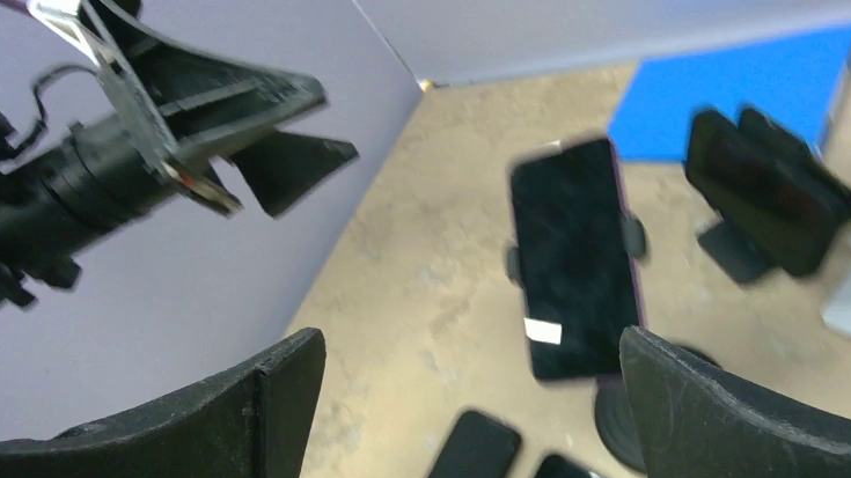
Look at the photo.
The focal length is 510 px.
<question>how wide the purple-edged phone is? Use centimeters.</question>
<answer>6.6 centimeters</answer>
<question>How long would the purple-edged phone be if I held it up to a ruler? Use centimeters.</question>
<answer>14.0 centimeters</answer>
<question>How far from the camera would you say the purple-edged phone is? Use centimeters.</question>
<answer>29.5 centimeters</answer>
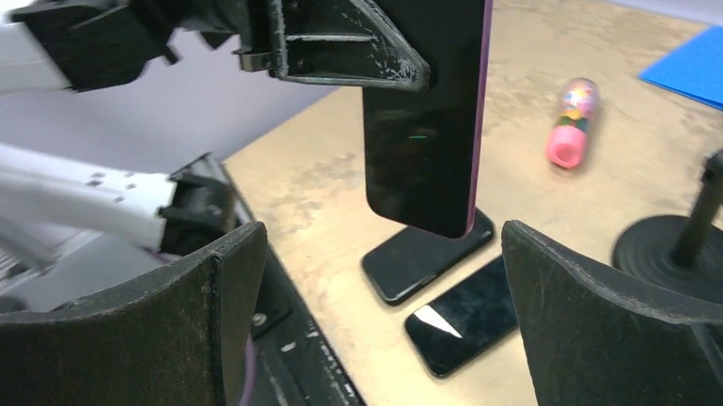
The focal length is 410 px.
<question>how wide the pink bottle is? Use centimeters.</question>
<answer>3.5 centimeters</answer>
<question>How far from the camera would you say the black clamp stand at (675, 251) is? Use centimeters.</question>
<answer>36.9 centimeters</answer>
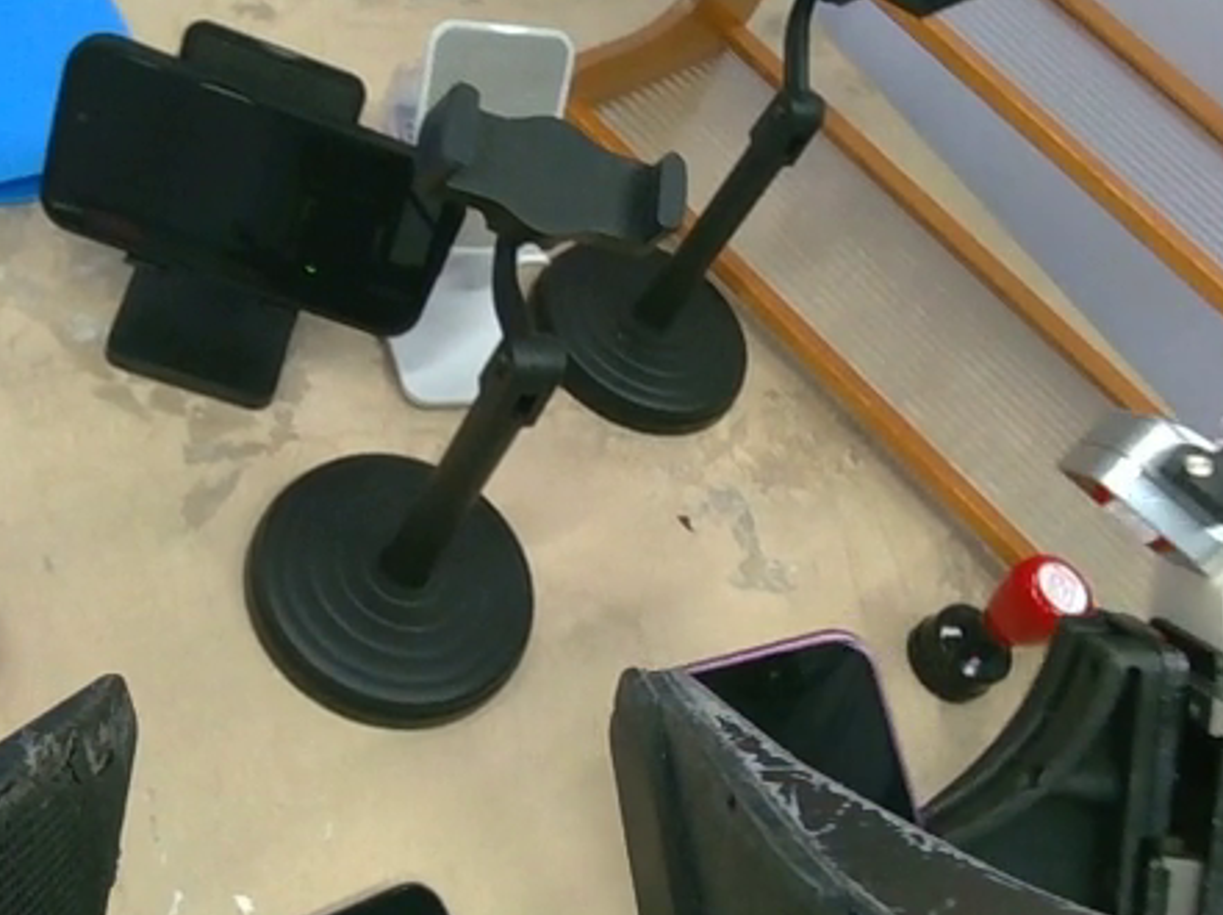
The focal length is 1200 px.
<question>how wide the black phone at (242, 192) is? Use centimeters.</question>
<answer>7.0 centimeters</answer>
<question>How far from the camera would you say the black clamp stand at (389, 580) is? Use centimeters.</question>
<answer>44.5 centimeters</answer>
